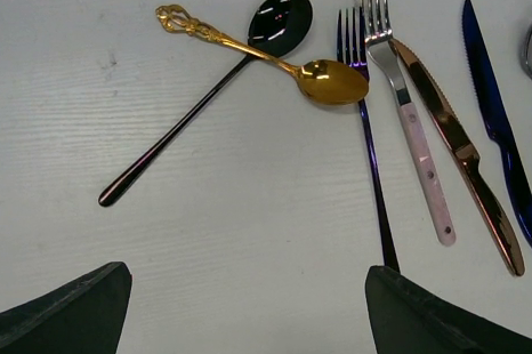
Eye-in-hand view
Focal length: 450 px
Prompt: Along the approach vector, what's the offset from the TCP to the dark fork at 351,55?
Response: 23.3 cm.

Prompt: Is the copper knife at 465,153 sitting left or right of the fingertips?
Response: Right.

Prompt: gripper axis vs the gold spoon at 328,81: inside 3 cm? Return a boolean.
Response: False

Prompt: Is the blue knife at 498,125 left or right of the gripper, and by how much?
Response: Right: 19.4 cm.

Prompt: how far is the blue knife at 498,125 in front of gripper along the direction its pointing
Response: 20.8 cm.

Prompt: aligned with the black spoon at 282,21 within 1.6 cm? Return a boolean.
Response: False

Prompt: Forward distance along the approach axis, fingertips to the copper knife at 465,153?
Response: 18.6 cm.

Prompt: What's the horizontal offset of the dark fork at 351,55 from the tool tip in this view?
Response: Right: 7.1 cm.

